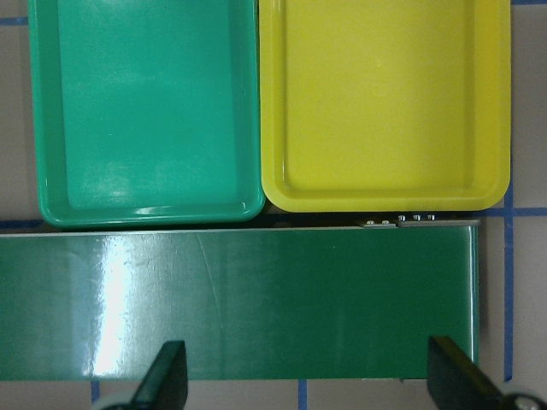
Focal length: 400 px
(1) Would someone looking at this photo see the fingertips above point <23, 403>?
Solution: Yes.
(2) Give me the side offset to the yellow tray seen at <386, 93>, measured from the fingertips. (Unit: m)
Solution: It's 0.113 m to the right.
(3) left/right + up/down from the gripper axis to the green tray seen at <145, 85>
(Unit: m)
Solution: Move the gripper 0.162 m to the left and 0.161 m up.
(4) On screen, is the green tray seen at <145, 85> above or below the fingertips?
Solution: In the frame, the green tray seen at <145, 85> is above the fingertips.
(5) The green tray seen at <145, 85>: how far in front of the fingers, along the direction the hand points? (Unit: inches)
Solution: About 12.4 in along the axis.
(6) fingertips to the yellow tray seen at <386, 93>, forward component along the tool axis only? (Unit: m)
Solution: About 0.307 m along the axis.
